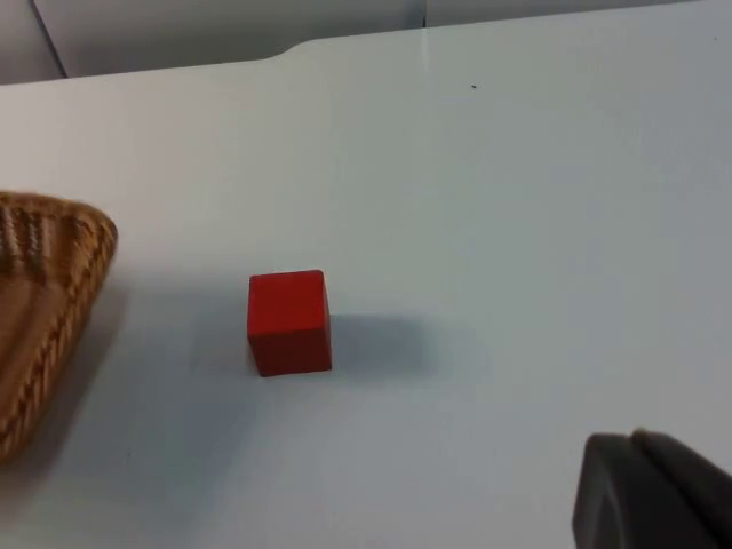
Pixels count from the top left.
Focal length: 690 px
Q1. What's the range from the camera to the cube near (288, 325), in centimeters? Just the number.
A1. 43.2

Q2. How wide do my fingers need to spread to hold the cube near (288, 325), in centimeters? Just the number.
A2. 5.1

